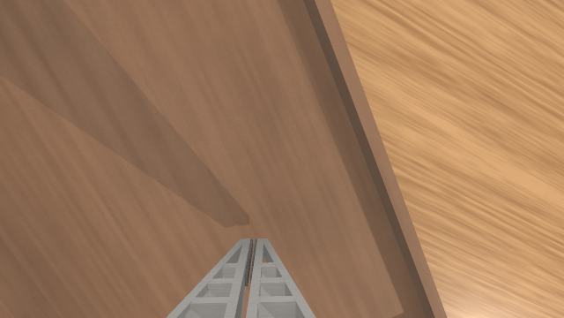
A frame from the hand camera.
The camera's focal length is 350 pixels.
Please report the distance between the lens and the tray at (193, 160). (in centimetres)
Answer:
It's roughly 14.4 centimetres from the lens.
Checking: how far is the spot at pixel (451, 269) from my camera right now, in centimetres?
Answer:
Somewhere near 17.0 centimetres.
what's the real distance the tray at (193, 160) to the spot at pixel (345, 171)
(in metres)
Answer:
My estimate is 0.064 metres.
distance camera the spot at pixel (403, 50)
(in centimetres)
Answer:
14.3 centimetres from the camera.
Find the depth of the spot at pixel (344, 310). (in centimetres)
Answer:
Maybe 16.7 centimetres.
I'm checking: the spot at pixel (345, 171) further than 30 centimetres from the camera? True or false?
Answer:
false
